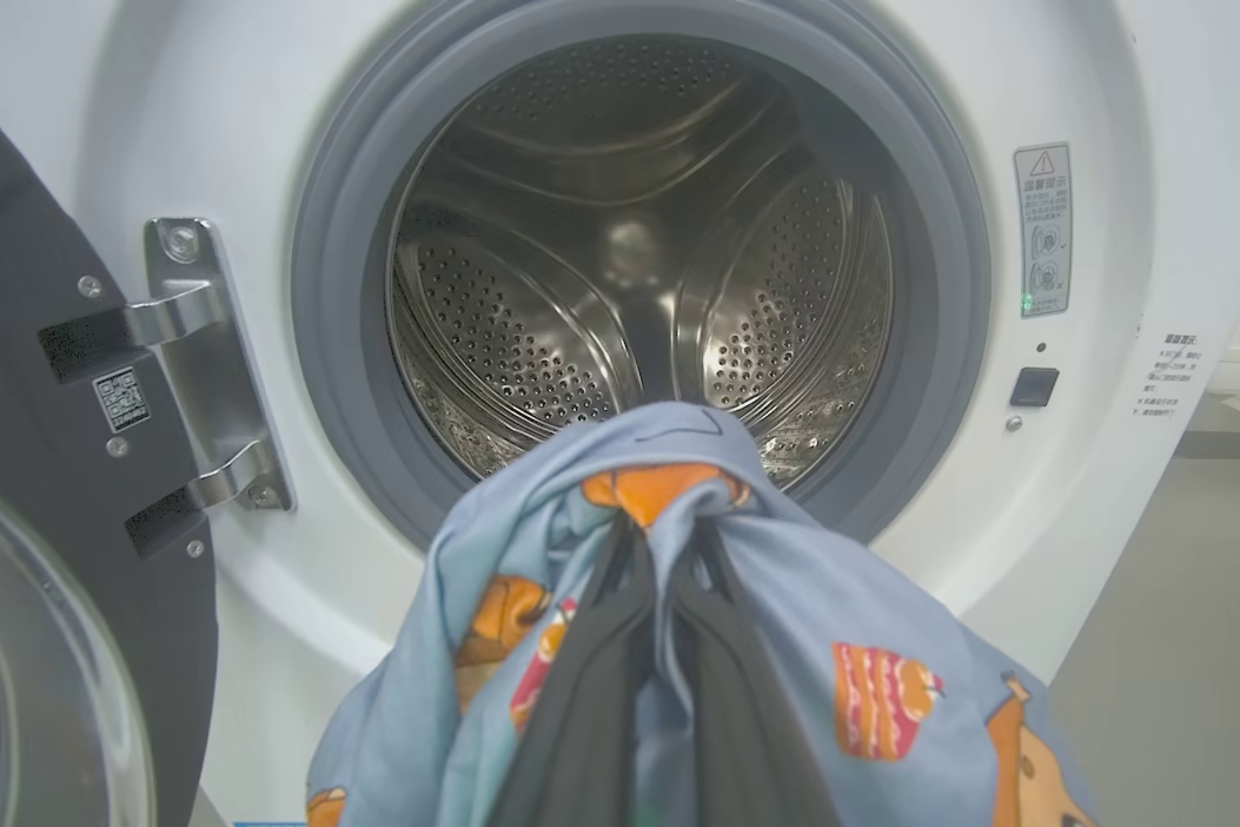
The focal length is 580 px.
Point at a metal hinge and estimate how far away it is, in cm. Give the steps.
Location: (185, 325)
Edge pixels: (153, 219), (233, 498)
Size in the image = √((233 - 153)² + (498 - 219)²) = 290 px
Real size ≈ 11.9 cm
Distance = focal length · real size / size in the image = 580 · 11.9 / 290 = 23.8 cm
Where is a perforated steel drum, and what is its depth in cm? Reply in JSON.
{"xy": [640, 257], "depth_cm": 57.1}
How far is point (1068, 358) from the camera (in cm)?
30.3
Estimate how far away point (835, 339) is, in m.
0.623
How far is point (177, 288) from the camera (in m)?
0.229
